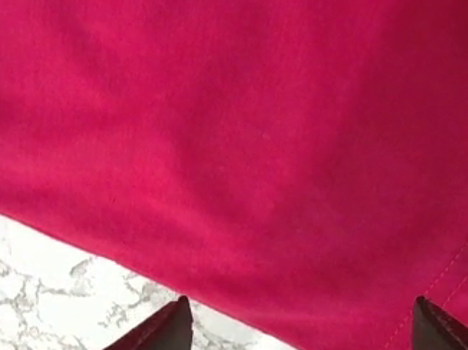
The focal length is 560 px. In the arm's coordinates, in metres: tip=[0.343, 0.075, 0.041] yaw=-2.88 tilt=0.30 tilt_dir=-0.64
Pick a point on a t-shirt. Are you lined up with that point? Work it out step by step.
T-shirt: at (282, 79)
Going straight down, the gripper lands at: (317, 253)
Offset right in the image ≈ -0.009 m
Offset up in the image ≈ 0.054 m
Image right, in the arm's axes = (cos(yaw), sin(yaw)) = (cos(-2.88), sin(-2.88)) = (-0.966, -0.259)
Image up, in the arm's axes = (-sin(yaw), cos(yaw)) = (0.259, -0.966)
Move = offset right · image right + offset up · image up = -0.009 · (-0.966, -0.259) + 0.054 · (0.259, -0.966) = (0.023, -0.050) m
New position = tip + move = (0.343, 0.075) + (0.023, -0.050) = (0.366, 0.025) m
Distance to move = √(0.023² + (-0.050)²) = 0.055 m
Lined up (within 0.02 m)? 0.055 ≥ 0.02, so no
